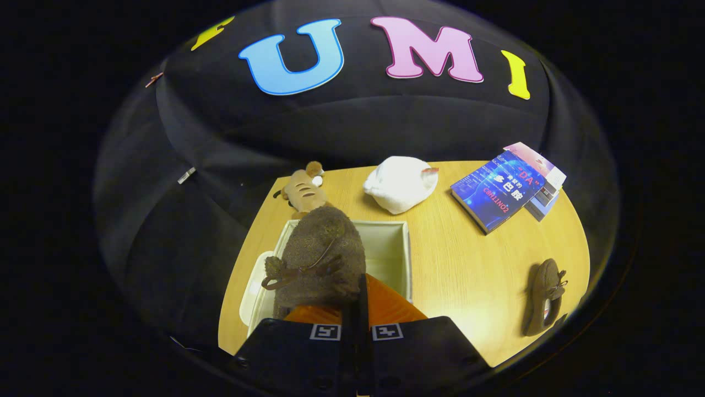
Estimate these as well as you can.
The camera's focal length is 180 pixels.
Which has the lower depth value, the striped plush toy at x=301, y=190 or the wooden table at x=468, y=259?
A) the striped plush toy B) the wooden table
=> B
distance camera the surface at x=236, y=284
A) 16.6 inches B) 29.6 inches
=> A
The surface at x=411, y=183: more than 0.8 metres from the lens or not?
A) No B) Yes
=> A
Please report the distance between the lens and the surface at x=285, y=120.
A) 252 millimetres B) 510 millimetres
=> B
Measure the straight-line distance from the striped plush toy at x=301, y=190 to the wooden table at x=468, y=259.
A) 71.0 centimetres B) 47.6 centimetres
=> B
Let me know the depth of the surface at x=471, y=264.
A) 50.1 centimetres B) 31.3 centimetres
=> B
